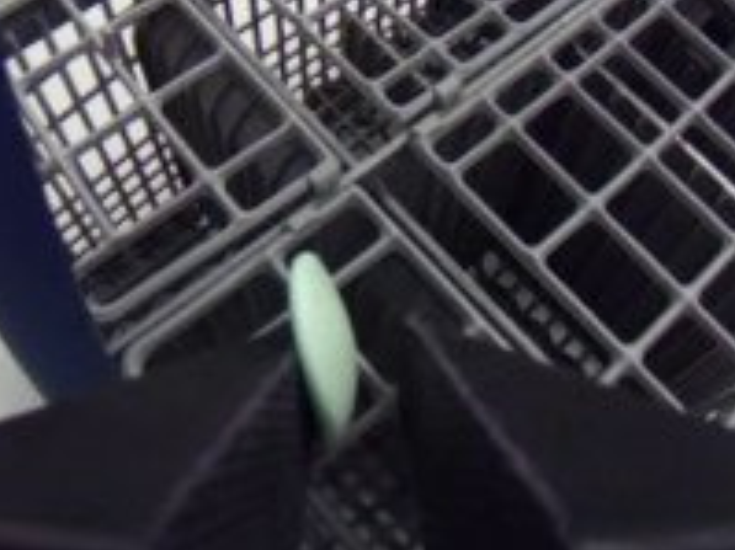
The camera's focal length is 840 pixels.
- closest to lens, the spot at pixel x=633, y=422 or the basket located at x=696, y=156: The spot at pixel x=633, y=422
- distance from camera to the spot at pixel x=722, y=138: 14 cm
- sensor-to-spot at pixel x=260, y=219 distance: 13 cm
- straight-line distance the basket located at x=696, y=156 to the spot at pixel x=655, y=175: 1 cm
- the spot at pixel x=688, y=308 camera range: 12 cm
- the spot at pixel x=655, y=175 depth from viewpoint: 14 cm
